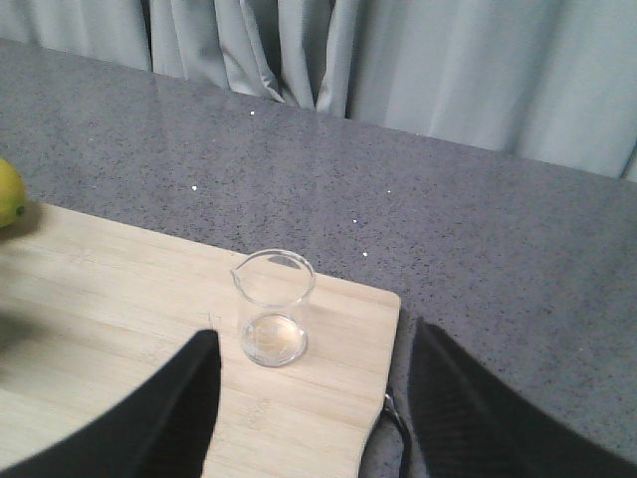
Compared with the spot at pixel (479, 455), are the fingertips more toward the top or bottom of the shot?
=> Top.
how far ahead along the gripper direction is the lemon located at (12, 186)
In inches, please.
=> 10.1 in.
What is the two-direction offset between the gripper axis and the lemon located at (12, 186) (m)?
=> 0.226 m to the left; 0.028 m down.
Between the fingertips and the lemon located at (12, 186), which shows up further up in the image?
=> The lemon located at (12, 186).
